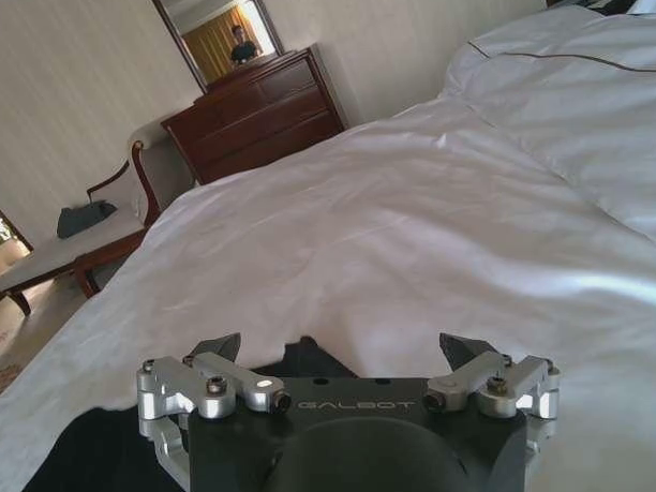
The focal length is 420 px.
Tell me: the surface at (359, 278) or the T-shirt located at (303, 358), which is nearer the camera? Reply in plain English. Between the surface at (359, 278) and the T-shirt located at (303, 358), the one more in the foreground is the T-shirt located at (303, 358).
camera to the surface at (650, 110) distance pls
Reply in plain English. The surface at (650, 110) lies at roughly 46 centimetres from the camera.
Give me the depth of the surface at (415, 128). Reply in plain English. In this image, the depth of the surface at (415, 128) is roughly 113 centimetres.
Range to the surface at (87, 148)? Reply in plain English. The z-distance from the camera to the surface at (87, 148) is 345 centimetres.
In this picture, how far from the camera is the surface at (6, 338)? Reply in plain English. From where the picture was taken, the surface at (6, 338) is about 317 centimetres away.
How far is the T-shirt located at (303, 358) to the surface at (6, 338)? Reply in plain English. The estimated distance from the surface at (6, 338) to the T-shirt located at (303, 358) is 372 centimetres.
